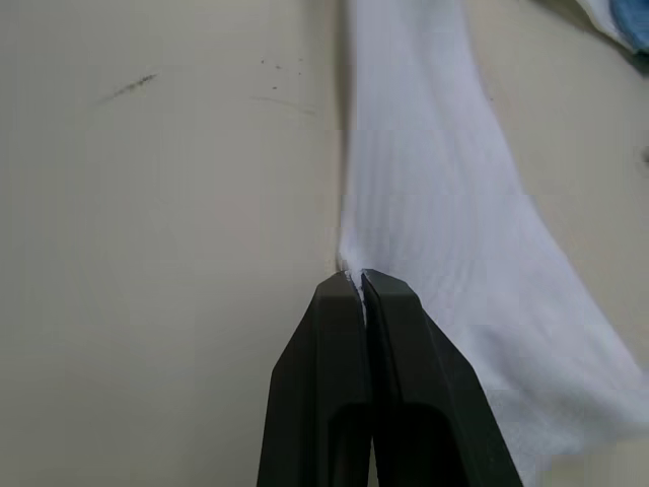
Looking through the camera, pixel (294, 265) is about 9.8 cm away.
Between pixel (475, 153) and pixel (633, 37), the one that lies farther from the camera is pixel (633, 37).
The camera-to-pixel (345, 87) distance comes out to 12.6 cm.
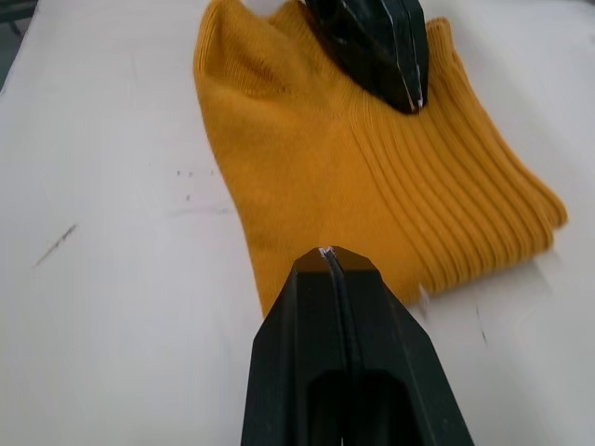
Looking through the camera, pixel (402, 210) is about 11.0 cm away.
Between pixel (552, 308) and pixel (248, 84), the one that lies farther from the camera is pixel (248, 84).
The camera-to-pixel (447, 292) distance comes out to 10.1 cm.
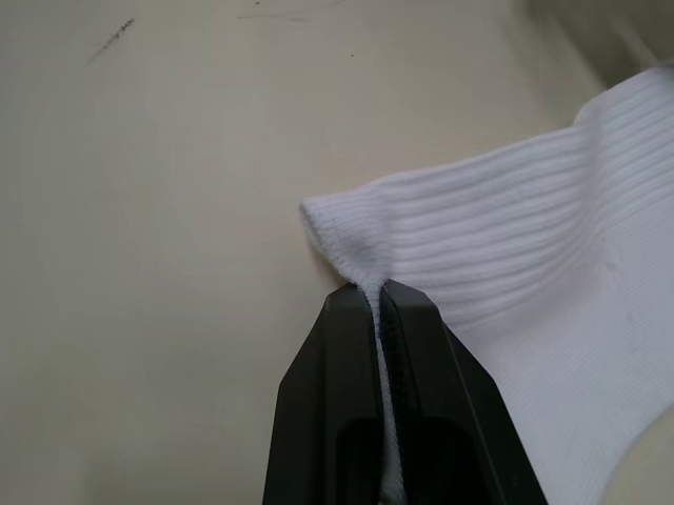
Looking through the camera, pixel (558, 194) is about 11.6 cm away.
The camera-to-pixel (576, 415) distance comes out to 10.2 cm.
